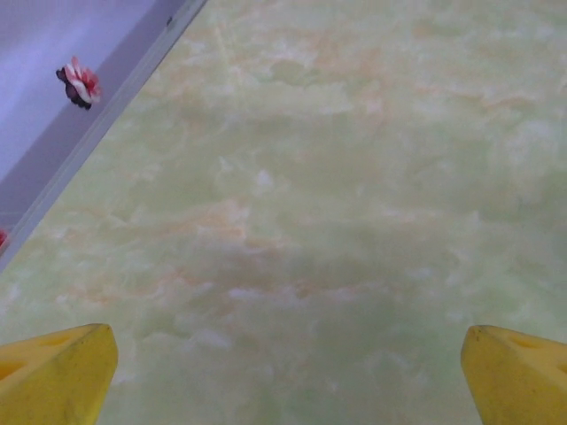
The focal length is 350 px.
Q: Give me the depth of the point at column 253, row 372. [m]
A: 0.153 m
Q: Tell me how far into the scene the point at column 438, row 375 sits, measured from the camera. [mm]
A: 142 mm
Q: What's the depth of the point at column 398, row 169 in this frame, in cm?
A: 19.9 cm
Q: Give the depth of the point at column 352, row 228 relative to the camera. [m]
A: 0.183 m
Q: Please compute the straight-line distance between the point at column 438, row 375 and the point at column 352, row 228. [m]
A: 0.077 m
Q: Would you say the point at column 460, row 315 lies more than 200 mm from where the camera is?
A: Nope
